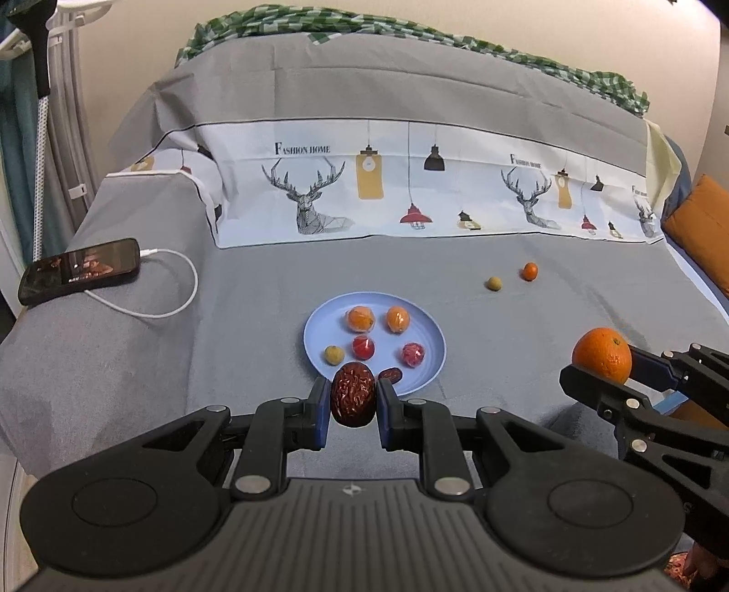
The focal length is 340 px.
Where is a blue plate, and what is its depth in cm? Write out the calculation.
Pixel: (325, 327)
Edges: (305, 324), (445, 357)
Span in pixels = sqrt((445 - 305)^2 + (357 - 324)^2) = 144 px
Physical span ≈ 20.0 cm
Depth = focal length * physical span / span in pixels = 340 * 20.0 / 144 = 47.2 cm
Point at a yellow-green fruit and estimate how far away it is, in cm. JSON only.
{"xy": [332, 354], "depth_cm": 44.2}
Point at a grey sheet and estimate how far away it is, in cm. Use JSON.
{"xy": [89, 377], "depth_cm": 22.6}
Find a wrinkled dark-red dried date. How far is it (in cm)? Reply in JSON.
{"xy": [353, 401], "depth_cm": 13.3}
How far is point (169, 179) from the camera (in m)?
0.485
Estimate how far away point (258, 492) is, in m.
0.057
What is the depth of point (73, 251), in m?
0.305
